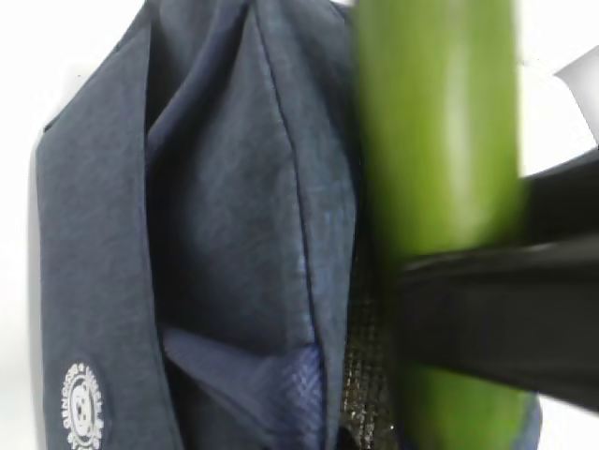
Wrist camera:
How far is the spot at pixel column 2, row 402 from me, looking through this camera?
195 millimetres
